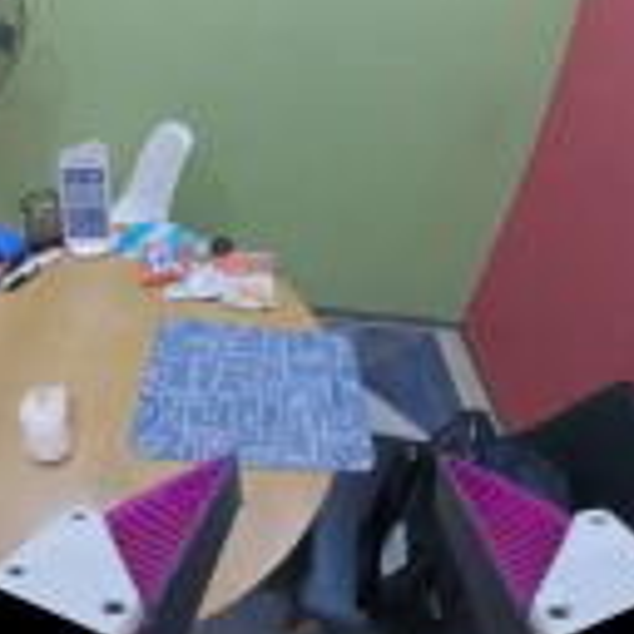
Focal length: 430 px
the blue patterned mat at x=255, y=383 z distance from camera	23in
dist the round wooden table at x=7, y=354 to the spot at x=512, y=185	69in
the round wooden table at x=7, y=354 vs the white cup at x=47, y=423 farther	the round wooden table
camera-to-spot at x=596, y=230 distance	45in
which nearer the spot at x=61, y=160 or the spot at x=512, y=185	the spot at x=61, y=160
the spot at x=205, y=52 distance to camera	47in
